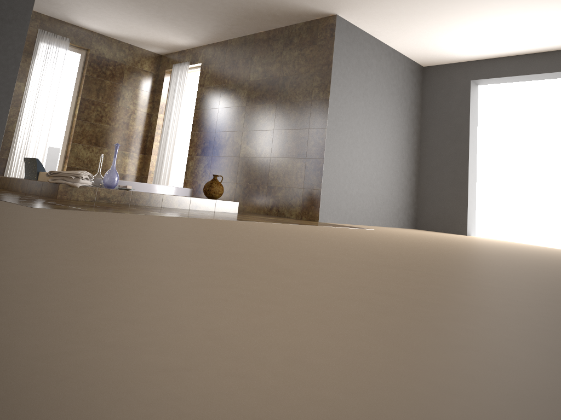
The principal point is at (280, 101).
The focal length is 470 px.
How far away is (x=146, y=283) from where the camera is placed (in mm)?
827

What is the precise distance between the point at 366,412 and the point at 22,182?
4736 millimetres

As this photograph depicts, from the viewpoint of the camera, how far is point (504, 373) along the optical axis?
0.54 meters

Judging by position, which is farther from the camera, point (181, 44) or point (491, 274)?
point (181, 44)

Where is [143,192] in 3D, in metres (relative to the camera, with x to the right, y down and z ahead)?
(-1.28, 0.86, 4.42)

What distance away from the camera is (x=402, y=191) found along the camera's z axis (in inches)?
265

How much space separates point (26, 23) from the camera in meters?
3.18

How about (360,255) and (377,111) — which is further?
(377,111)

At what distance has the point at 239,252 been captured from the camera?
4.79 ft

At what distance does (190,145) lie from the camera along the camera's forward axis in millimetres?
7236

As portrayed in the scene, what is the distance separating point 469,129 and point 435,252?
4783 mm

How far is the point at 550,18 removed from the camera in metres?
5.32

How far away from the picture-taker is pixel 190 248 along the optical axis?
1.43 meters

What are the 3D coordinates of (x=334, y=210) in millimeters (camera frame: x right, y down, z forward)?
(631, 1276, 5535)

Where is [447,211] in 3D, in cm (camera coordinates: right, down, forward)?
(237, 156, 670)

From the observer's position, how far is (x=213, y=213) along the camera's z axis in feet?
14.9

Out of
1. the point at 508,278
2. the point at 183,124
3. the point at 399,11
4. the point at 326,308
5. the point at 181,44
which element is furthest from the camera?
the point at 183,124

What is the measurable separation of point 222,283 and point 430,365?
18.5 inches

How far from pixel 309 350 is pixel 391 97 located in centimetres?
634

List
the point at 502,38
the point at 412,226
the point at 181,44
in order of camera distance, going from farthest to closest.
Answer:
the point at 181,44 → the point at 412,226 → the point at 502,38

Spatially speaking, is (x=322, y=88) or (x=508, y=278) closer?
(x=508, y=278)

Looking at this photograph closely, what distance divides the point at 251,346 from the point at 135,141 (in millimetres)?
7785

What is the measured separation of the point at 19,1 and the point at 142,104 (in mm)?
5002
